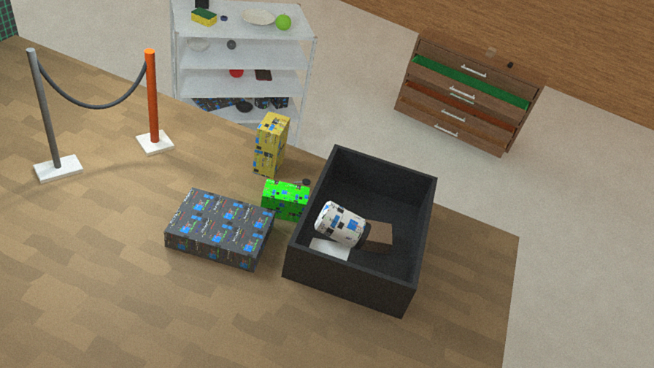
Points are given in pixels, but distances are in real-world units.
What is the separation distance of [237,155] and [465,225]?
0.690m

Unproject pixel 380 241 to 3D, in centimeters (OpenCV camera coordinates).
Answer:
(13.6, 14.6, 129.5)

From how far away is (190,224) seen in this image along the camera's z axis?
1.205 meters

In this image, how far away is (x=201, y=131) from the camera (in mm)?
1548

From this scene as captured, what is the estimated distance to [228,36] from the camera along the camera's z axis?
210.0cm

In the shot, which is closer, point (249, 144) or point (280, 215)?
point (280, 215)

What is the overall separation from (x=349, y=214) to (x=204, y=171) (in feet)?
1.567

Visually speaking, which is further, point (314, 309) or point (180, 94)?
point (180, 94)

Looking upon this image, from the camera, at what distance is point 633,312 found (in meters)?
2.412

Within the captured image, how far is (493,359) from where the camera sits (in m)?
1.156

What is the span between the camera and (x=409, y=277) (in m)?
1.207

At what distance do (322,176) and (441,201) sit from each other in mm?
1555

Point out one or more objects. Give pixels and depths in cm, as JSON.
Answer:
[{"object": "jar", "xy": [342, 225], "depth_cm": 116.0}, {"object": "box", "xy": [220, 229], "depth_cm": 121.0}]

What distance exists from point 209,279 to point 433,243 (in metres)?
0.602

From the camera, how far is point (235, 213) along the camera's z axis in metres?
1.256

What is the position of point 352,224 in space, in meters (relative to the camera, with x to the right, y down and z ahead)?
(0.058, 0.093, 1.164)

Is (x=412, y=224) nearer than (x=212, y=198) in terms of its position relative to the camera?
No

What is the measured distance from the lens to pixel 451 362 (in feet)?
3.711
